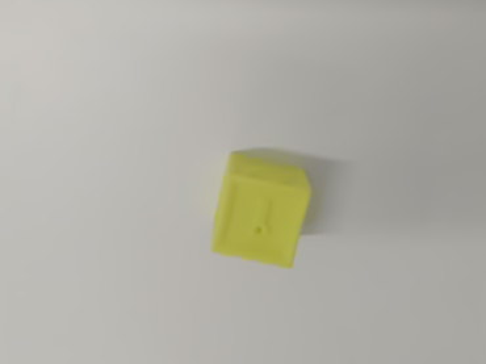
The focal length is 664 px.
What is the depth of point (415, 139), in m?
0.464
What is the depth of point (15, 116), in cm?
45.6
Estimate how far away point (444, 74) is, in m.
0.454
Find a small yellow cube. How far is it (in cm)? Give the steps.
Location: (264, 209)
Edges: (251, 259), (273, 157)
Size in the image = √((273 − 251)² + (259 − 157)²) = 104 px
True size ≈ 7.2 cm
Distance from the camera = focal length × true size ÷ size in the image = 664 × 7.2 ÷ 104 = 46.0 cm
